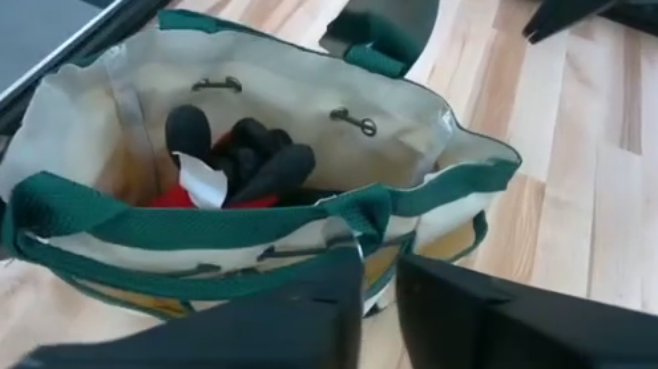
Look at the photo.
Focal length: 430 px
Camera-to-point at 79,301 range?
27.2 centimetres
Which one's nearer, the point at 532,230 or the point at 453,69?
the point at 532,230
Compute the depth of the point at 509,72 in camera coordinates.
44.3 centimetres
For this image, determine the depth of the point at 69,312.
26.8 centimetres
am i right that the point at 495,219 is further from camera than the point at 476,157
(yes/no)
yes
